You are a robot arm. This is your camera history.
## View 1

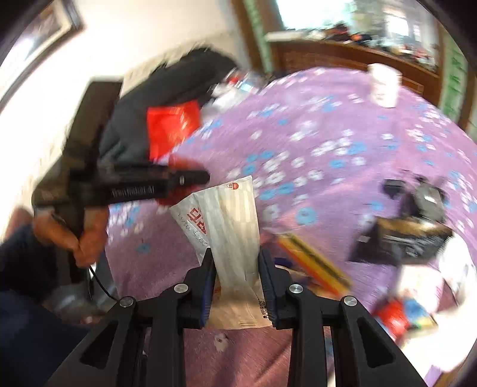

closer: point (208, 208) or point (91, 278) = point (208, 208)
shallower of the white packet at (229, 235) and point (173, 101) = white packet at (229, 235)
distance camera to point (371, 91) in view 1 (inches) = 12.3
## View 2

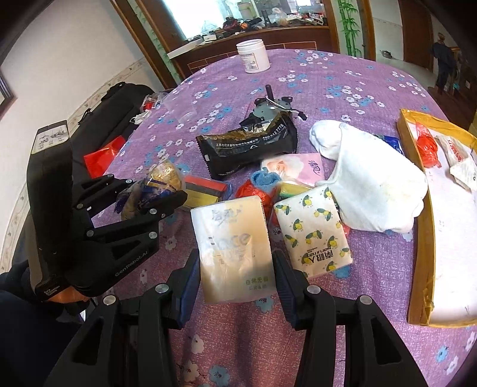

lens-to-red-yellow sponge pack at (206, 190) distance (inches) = 9.2
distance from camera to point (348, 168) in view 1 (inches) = 9.3
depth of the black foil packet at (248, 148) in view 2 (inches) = 8.5
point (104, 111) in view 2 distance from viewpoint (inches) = 38.0
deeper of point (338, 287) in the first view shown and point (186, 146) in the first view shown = point (186, 146) in the first view shown
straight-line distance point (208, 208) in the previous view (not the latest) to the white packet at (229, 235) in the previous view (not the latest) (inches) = 0.9
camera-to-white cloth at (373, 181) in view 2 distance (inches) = 4.8
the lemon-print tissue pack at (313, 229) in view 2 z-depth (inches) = 5.6
